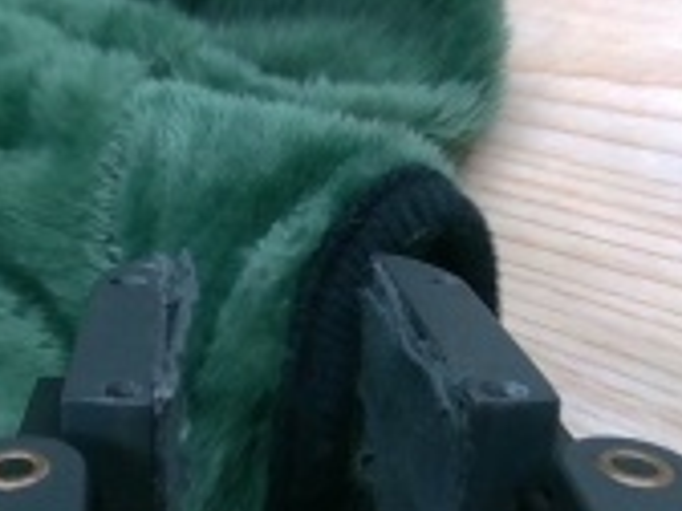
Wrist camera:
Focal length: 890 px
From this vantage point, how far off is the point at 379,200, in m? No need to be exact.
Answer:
around 0.10m
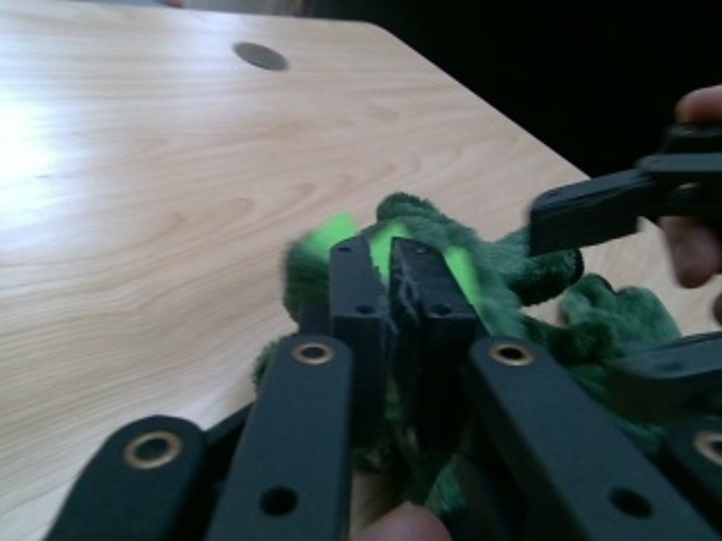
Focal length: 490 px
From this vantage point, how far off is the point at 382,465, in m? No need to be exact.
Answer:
around 0.18m
